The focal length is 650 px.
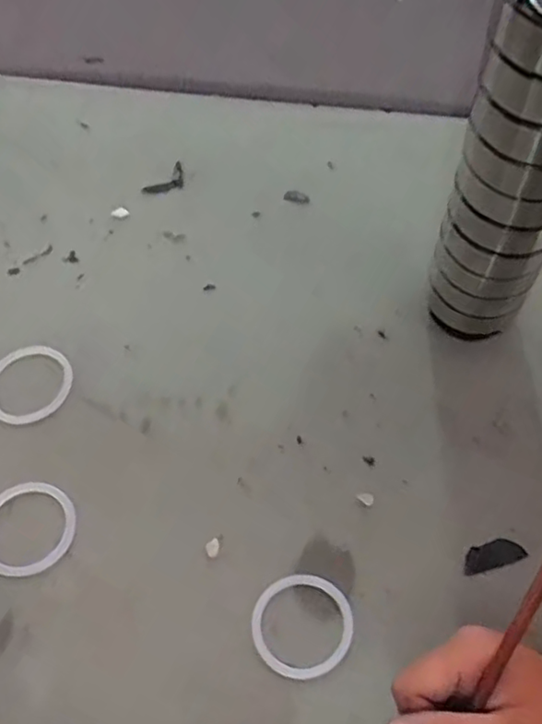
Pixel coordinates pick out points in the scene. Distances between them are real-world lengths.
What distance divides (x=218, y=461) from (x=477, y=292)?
0.186 m

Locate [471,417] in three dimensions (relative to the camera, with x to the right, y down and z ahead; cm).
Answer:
(12.8, 3.6, 40.4)

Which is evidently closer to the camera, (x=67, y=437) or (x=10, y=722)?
(x=10, y=722)

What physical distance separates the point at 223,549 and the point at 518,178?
25.0cm

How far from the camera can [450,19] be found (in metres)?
0.656

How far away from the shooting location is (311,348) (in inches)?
17.15

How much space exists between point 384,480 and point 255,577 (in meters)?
0.097

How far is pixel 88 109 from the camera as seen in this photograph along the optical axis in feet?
1.815

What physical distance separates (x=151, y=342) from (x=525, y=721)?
1.029 feet

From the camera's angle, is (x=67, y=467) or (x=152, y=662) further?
(x=67, y=467)

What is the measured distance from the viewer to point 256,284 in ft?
1.555

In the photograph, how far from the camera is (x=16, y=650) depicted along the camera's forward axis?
13.59 inches

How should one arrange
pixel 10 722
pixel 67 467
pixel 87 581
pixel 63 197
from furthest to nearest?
pixel 63 197 → pixel 67 467 → pixel 87 581 → pixel 10 722

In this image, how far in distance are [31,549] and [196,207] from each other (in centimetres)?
26.8

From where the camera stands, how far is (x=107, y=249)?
488mm

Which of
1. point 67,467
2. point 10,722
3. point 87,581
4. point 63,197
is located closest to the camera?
point 10,722

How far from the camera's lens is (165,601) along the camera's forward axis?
1.167 feet

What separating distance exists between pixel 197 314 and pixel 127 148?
0.163 meters

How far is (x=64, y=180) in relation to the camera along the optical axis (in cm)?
52.1

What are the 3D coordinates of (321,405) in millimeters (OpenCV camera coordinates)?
(33, 29, 415)

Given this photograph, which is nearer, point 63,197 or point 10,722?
point 10,722

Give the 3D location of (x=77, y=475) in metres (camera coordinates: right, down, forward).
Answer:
(-0.116, 0.070, 0.398)

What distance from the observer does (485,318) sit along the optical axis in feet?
1.318
